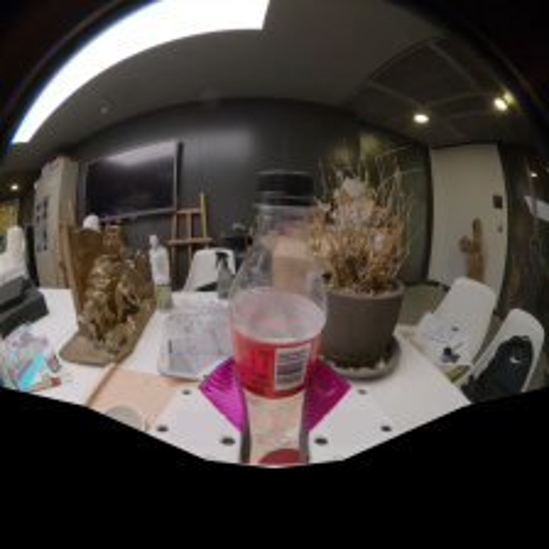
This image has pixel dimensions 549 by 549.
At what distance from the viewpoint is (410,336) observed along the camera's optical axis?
39.19 inches

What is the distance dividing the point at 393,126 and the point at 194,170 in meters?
3.000

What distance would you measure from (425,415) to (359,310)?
0.282 meters

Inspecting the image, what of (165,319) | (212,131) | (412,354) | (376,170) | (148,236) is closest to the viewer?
(412,354)

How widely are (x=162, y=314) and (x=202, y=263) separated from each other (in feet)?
3.524

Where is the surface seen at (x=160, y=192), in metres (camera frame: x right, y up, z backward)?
(-1.297, 0.910, -2.030)

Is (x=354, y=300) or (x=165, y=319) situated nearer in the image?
(x=354, y=300)

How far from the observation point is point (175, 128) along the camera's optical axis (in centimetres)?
189.5

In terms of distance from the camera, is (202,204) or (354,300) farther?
(202,204)

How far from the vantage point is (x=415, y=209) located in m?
2.957

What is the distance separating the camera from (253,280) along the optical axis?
0.092 meters

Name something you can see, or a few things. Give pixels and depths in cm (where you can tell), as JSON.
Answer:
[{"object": "white counter", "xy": [417, 393], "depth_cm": 33.2}, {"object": "clear container", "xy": [197, 334]}, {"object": "long ceiling light", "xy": [136, 45]}, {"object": "brown dried arrangement", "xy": [361, 236], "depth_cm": 48.6}, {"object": "clear plastic cup", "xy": [278, 339]}]

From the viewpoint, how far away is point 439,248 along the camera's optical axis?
10.236 ft

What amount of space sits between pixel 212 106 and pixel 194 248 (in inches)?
70.32

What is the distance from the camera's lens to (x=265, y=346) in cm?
9.0

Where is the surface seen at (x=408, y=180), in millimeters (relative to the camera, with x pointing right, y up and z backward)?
(2182, 1539, -2781)

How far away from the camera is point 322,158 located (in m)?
2.280

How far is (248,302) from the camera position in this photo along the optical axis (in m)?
0.091
